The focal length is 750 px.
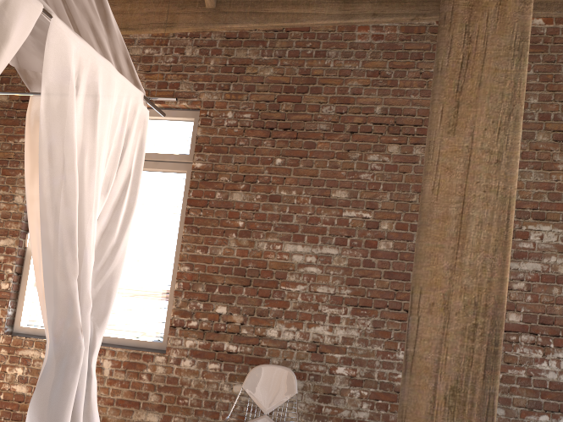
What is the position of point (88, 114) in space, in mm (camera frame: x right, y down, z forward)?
(-791, -391, 3134)

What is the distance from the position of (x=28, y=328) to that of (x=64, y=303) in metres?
2.70

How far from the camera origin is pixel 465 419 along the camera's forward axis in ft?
7.02

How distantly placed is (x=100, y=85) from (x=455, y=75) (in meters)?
1.52

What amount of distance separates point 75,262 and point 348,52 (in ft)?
9.65

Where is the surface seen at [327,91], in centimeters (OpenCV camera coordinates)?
(32, -83, 532)

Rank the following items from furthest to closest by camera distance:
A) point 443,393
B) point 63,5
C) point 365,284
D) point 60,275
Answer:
point 365,284 > point 63,5 > point 60,275 > point 443,393

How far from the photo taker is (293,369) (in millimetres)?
4936

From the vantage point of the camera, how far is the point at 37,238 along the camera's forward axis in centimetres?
352

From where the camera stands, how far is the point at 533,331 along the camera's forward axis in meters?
4.61

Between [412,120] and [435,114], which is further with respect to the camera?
[412,120]

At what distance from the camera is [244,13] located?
18.2 feet

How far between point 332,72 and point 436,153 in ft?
10.2

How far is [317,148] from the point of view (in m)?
5.24

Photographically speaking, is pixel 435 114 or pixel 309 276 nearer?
pixel 435 114

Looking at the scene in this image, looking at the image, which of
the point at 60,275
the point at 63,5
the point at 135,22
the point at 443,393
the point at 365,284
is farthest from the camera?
the point at 135,22

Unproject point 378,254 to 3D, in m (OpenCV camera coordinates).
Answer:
(0.65, 0.29, 4.97)

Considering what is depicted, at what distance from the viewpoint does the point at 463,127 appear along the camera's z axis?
2335 mm

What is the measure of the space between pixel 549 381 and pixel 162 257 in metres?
2.79

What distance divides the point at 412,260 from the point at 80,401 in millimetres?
2501

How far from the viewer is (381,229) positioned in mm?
5004

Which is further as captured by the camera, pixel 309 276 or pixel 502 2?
pixel 309 276

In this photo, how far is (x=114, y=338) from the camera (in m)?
5.38
